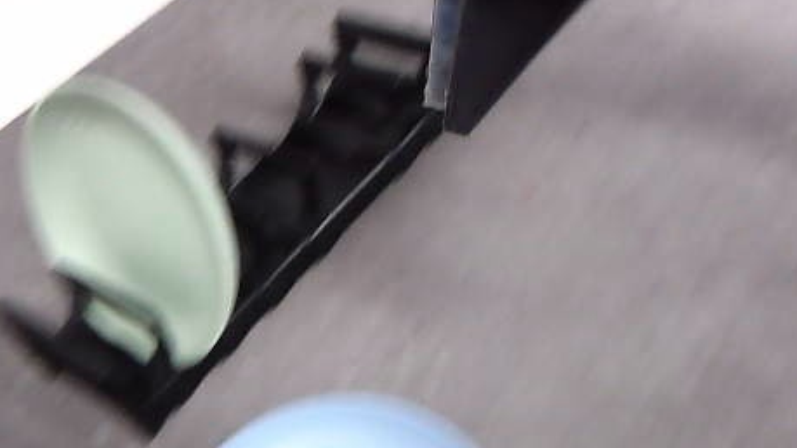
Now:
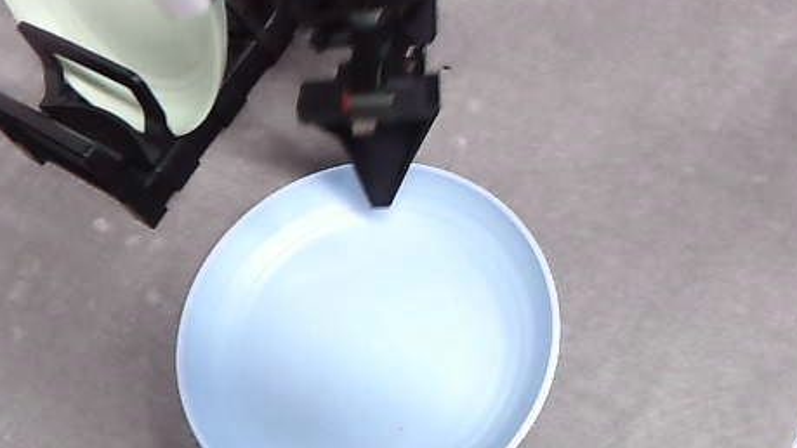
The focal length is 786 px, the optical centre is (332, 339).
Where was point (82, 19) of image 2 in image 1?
[112, 260]
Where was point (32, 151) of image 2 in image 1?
[46, 367]
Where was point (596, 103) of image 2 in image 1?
[545, 360]
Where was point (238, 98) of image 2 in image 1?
[240, 334]
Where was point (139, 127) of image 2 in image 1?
[150, 351]
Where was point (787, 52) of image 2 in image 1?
[701, 331]
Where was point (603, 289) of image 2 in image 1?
out of view
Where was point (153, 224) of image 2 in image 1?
[151, 437]
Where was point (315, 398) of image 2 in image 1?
out of view
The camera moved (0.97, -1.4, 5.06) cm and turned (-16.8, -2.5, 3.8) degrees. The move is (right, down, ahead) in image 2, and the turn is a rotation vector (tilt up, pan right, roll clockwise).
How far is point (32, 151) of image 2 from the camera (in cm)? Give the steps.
Same point in image 1: (46, 367)
Lens distortion: small
Corrected for the turn = (46, 367) rotated by (16.8, 2.5, -3.8) degrees = (71, 152)
Parallax in x = 71 − 32 = 39 px
Pixels from centre = 71 − 332 = -261 px
Depth = (focal length × move right − pixels from centre × move ahead) ÷ parallax = (786 × 0.97 − (-261) × 5.06) ÷ 39 = (762.42 − (-1320.66)) ÷ 39 = 2083.08 ÷ 39 = 53.4 cm
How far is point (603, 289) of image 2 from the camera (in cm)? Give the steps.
Same point in image 1: out of view, so can't triangulate
Depth ≈ 40.4 cm
